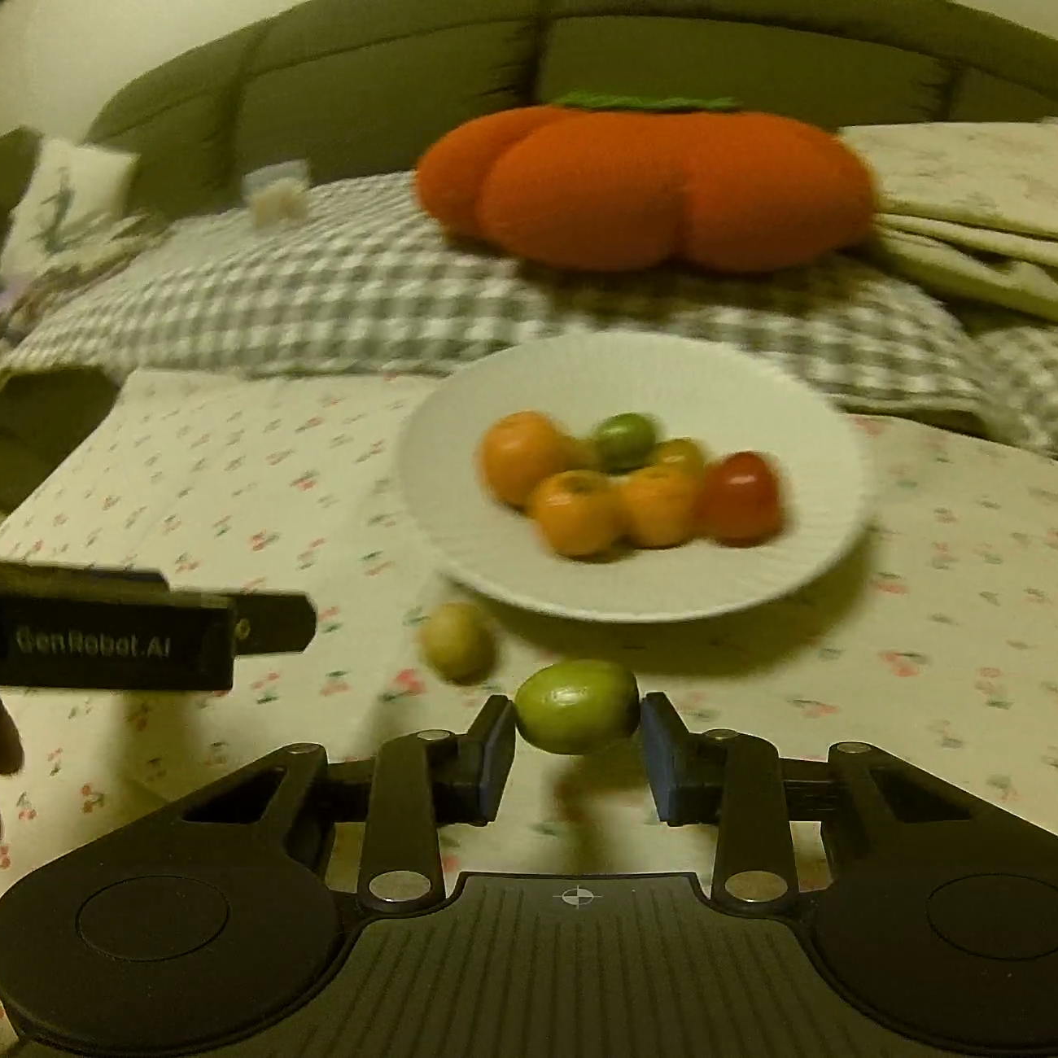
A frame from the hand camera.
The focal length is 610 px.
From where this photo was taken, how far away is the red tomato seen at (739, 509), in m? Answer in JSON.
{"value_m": 0.23}
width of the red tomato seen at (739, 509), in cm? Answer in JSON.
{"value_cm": 3}
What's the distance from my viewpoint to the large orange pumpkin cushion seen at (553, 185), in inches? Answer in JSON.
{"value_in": 12}
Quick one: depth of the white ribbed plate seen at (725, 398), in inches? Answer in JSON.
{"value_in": 12}
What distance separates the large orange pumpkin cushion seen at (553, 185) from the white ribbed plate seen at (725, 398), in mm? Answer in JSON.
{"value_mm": 161}
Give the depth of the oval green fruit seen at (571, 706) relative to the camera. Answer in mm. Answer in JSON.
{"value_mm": 133}
